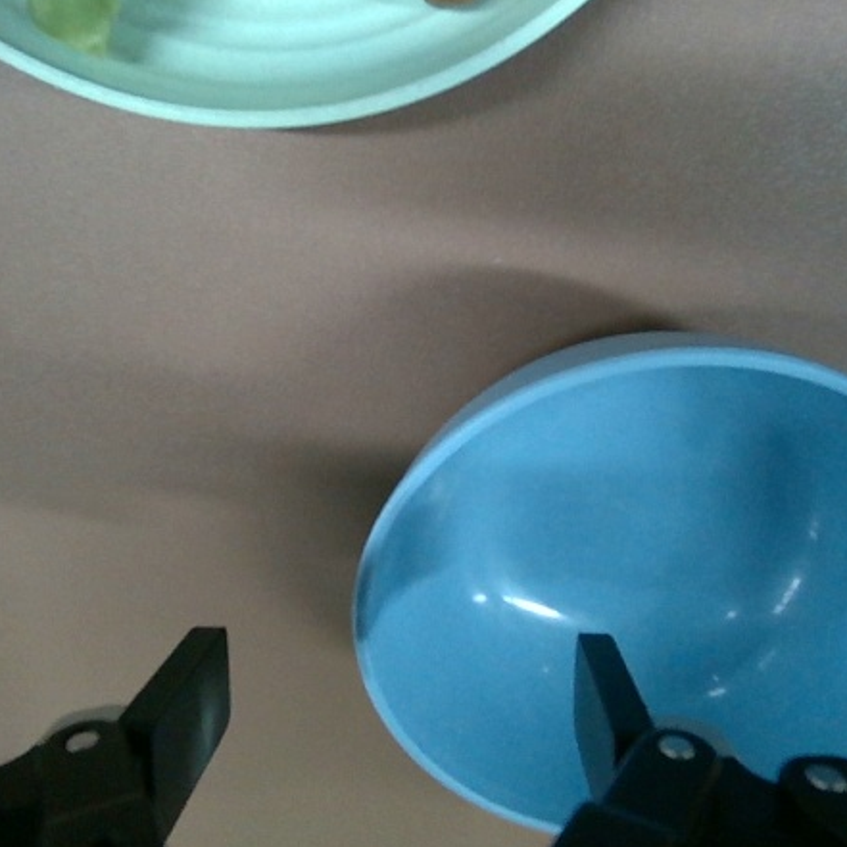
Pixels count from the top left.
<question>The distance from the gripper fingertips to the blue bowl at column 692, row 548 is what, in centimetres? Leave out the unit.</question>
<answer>9.4</answer>
